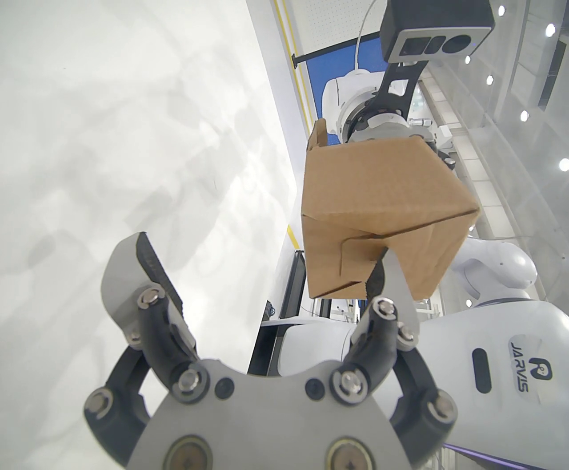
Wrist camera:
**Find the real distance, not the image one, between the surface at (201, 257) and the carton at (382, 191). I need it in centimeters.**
25.1 centimetres

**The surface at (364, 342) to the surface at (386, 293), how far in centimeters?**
2.8 centimetres

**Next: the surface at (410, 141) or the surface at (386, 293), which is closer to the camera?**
the surface at (386, 293)

